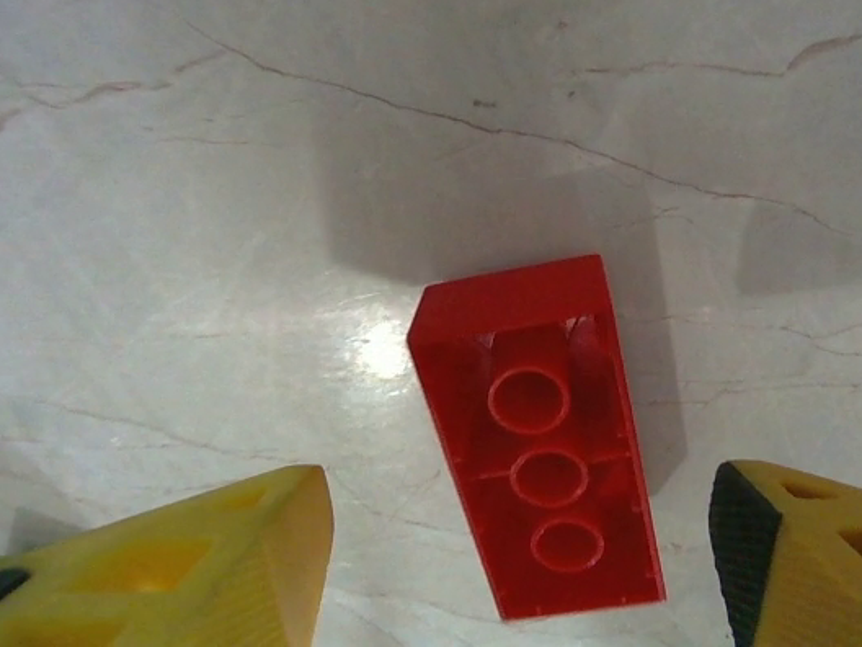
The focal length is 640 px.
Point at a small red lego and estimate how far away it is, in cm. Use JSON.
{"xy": [513, 348], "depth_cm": 10.1}
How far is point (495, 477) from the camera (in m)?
0.110
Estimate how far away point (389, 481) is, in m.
0.138
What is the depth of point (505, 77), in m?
0.104
